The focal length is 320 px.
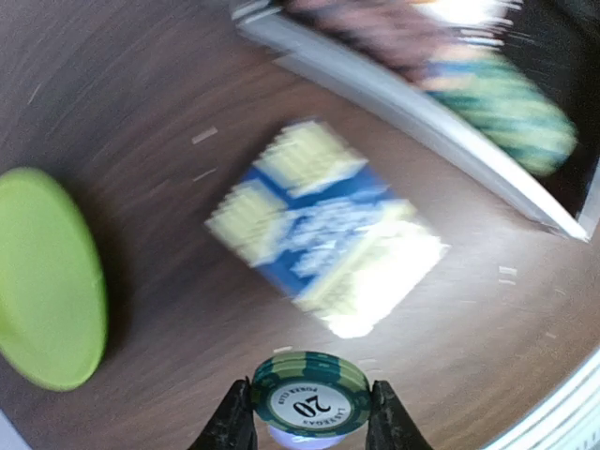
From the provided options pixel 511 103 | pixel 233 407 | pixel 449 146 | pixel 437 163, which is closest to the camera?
pixel 233 407

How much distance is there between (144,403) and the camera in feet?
0.582

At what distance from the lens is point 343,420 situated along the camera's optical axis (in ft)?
0.227

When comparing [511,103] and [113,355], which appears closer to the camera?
[511,103]

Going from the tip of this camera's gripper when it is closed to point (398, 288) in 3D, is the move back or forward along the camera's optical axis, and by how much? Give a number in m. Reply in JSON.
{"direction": "forward", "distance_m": 0.052}

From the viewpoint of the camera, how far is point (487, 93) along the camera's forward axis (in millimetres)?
113

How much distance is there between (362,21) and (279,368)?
0.443 ft

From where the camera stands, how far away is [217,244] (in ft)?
0.541

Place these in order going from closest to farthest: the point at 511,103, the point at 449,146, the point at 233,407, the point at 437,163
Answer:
the point at 233,407
the point at 511,103
the point at 449,146
the point at 437,163

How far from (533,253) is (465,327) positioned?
6.4cm

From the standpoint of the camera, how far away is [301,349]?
0.170m

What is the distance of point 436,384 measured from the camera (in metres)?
0.171

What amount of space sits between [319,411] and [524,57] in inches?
8.60

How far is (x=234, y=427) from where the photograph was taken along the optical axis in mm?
65

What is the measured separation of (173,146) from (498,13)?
21.1 cm

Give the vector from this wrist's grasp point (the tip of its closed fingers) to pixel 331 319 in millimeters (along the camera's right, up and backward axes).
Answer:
(10, 13, -54)

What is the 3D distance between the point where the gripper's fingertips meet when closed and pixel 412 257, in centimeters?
8.1

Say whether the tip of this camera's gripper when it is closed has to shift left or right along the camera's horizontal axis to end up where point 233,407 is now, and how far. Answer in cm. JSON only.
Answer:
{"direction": "left", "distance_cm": 2.0}

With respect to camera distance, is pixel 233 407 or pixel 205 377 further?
pixel 205 377

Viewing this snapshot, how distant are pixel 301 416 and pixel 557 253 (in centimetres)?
18.7

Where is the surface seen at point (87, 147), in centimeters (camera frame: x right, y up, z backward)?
(-13.9, 5.5, -16.1)

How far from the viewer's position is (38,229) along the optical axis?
15.9cm

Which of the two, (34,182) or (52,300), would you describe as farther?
(52,300)

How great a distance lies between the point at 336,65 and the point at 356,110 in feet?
0.119

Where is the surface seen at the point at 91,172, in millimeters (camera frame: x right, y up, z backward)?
(-135, 39, -162)

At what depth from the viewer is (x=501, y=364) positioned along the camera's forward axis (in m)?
0.170

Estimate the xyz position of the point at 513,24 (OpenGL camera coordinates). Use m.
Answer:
(0.131, 0.135, -0.141)
